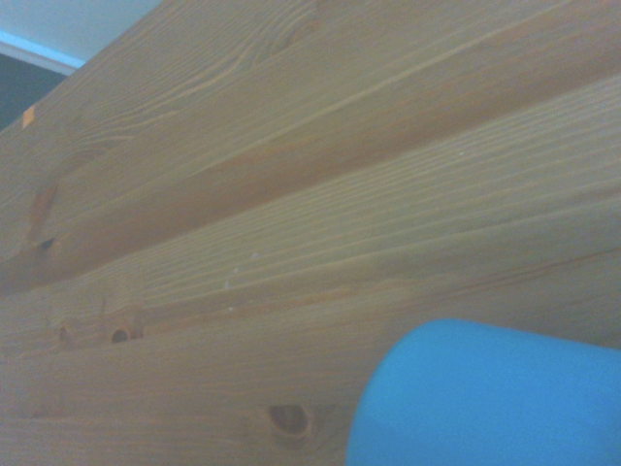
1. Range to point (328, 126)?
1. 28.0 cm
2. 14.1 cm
1
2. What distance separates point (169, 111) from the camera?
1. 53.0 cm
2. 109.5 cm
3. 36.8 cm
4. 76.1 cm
3
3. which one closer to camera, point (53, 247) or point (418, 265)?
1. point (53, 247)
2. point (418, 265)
2
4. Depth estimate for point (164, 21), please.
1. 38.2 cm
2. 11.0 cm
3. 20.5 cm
1
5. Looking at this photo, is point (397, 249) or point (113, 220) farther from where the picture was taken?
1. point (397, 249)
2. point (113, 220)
2
